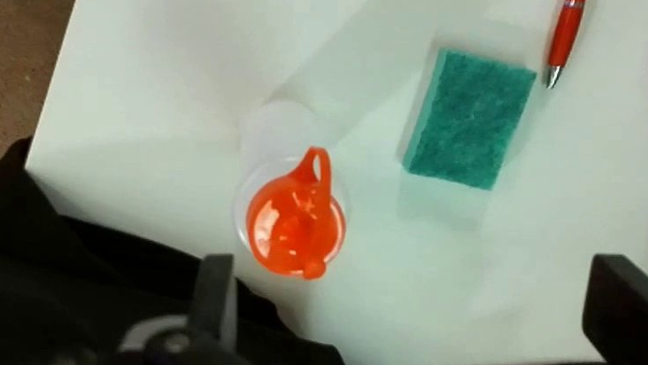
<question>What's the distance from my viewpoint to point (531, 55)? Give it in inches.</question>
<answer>16.9 inches</answer>
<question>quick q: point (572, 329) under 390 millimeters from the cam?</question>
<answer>No</answer>
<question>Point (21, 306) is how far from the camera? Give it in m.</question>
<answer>0.399 meters</answer>
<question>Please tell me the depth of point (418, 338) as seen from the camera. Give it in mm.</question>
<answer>489 millimeters</answer>
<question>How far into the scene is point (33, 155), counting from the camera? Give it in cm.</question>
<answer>41.9 centimeters</answer>
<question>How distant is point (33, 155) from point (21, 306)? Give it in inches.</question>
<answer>3.9 inches</answer>
